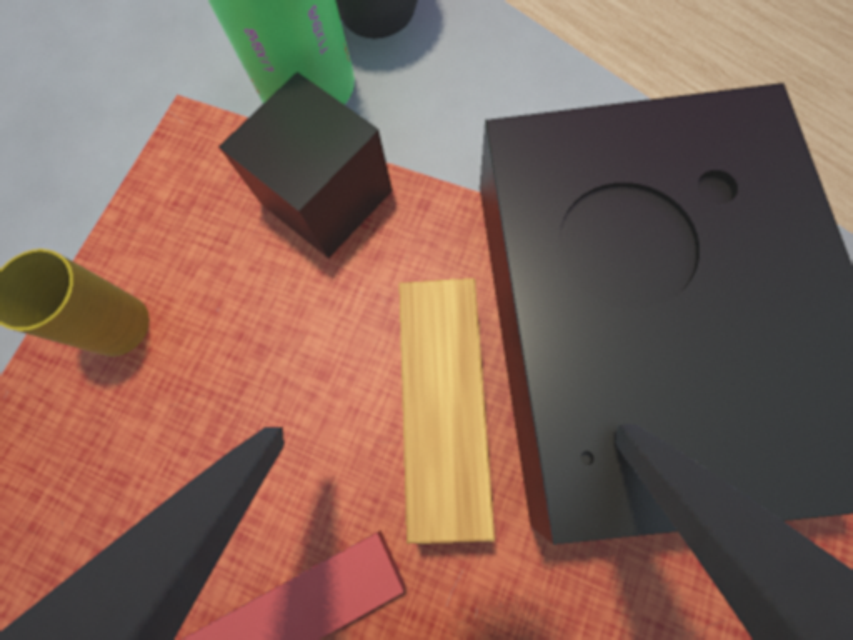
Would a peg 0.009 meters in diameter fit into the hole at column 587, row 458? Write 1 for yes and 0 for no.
0
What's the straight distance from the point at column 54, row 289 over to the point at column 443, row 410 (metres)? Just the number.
0.182
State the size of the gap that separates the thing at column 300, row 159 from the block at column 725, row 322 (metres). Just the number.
0.044
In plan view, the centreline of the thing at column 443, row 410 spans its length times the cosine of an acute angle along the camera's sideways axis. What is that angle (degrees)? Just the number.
88
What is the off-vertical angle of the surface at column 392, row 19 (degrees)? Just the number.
17
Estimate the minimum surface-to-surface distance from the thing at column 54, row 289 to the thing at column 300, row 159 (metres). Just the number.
0.075
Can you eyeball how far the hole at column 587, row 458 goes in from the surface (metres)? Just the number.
0.004
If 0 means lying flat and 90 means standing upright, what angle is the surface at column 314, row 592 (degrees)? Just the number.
0
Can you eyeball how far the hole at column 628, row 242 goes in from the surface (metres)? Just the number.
0.003
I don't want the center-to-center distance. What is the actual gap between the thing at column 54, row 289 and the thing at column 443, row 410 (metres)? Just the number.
0.126
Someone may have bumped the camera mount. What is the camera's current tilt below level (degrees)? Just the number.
73
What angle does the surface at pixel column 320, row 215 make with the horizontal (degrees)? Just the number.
90
